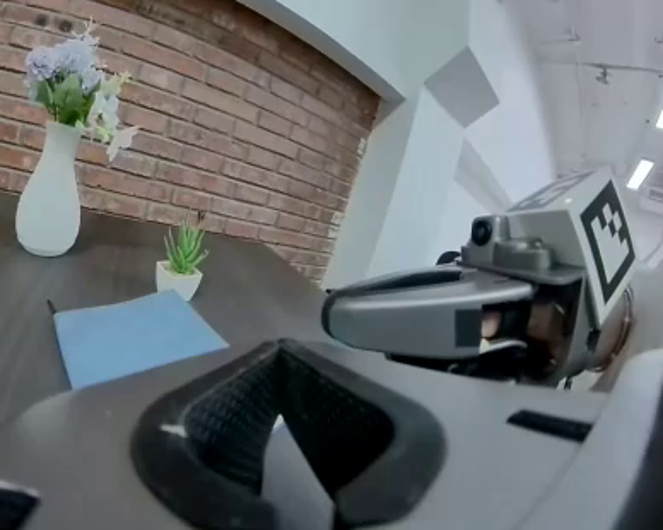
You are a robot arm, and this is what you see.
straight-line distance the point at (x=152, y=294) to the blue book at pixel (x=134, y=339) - 9.9 centimetres.
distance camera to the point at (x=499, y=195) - 201.2 centimetres.
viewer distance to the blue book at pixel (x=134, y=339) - 22.1 centimetres.
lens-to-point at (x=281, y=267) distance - 67.0 centimetres.
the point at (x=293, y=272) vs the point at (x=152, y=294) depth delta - 36.2 centimetres.
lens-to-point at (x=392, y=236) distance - 96.7 centimetres.
